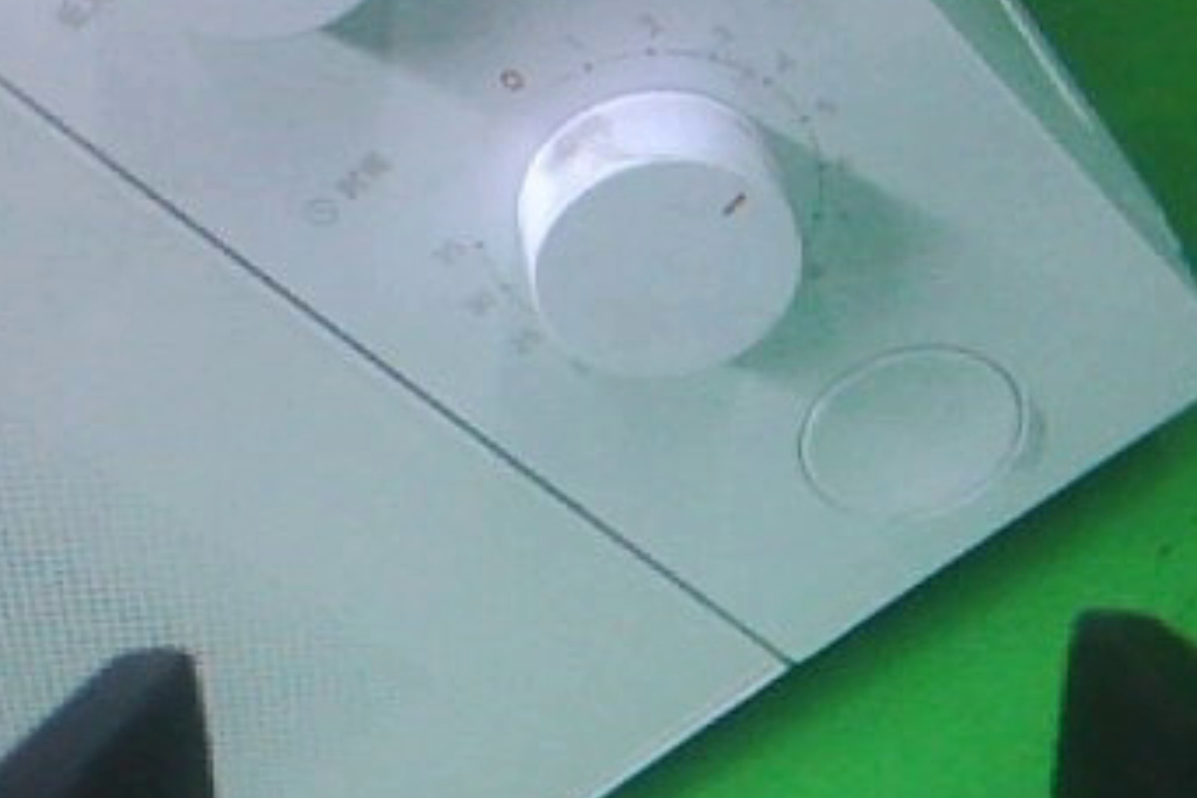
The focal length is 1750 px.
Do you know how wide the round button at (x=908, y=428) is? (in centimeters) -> 3.5 cm
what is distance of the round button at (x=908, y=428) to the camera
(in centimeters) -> 27.2 cm
